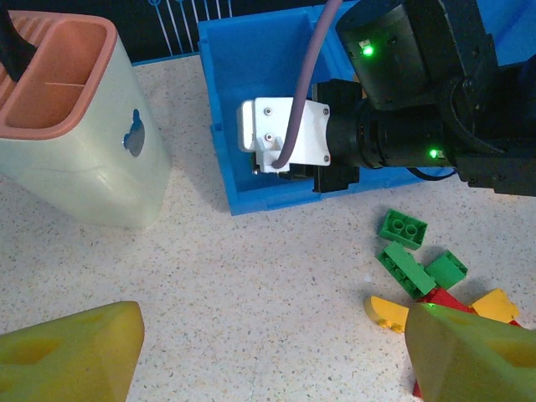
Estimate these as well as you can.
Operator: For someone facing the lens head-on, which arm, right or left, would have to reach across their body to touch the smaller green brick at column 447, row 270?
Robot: right
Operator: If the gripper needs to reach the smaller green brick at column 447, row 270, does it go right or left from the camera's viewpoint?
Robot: right
